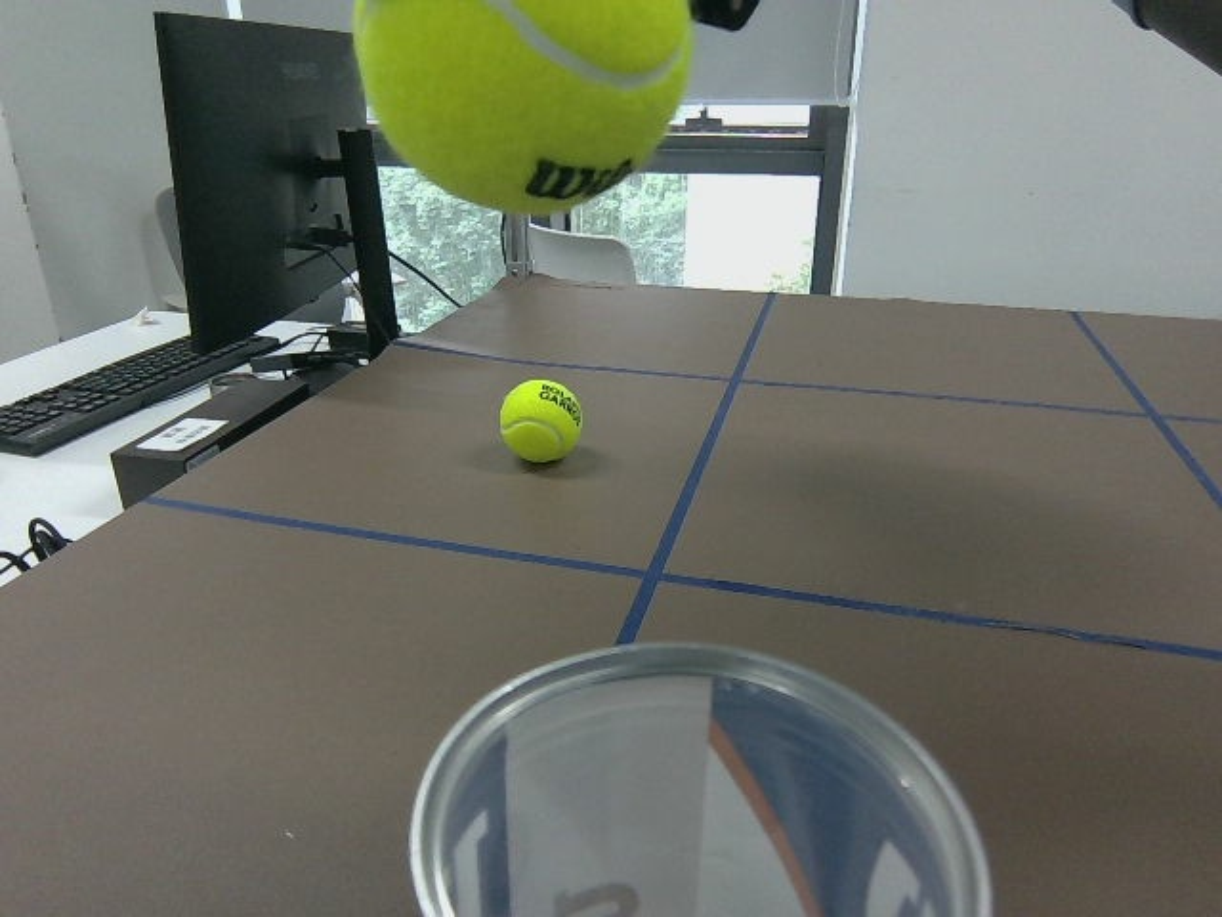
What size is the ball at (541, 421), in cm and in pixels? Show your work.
Actual size ≈ 6.5 cm
Endpoints: (541, 381), (541, 461)
Apparent size = 461 - 381 = 80 px
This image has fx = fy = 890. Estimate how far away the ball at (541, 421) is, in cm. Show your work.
Depth = focal length * actual size / apparent size = 890 * 6.5 / 80 = 72.3 cm
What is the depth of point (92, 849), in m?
0.380
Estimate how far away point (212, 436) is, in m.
0.880
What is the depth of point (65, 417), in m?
1.048
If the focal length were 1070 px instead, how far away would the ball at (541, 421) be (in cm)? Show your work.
Depth = focal length * actual size / apparent size = 1070 * 6.5 / 80 = 86.9 cm
